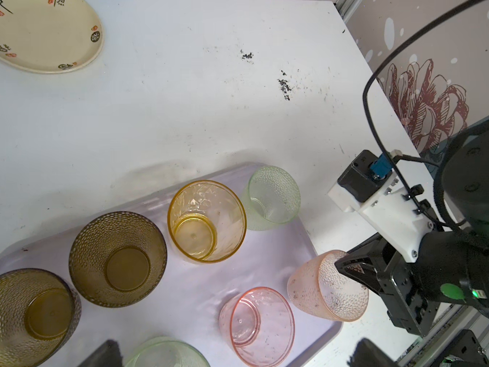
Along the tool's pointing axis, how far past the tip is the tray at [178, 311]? That'd be 6.1 in.
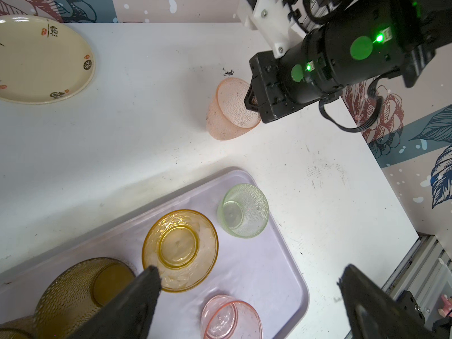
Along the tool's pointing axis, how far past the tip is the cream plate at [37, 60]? That'd be 10.9 in.
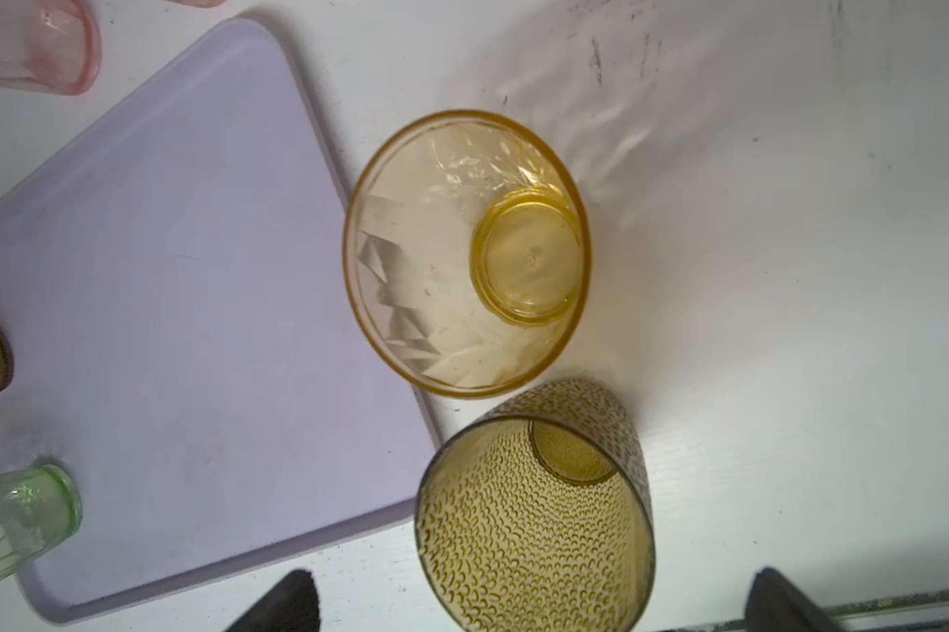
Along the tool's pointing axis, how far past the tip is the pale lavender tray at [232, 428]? That'd be 6.7 in.
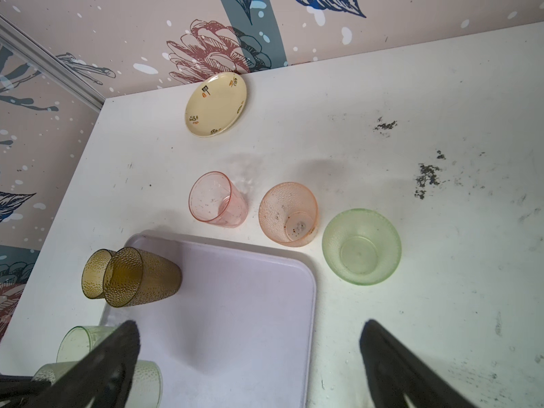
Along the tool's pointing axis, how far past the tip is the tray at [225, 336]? That'd be 6.1 in.
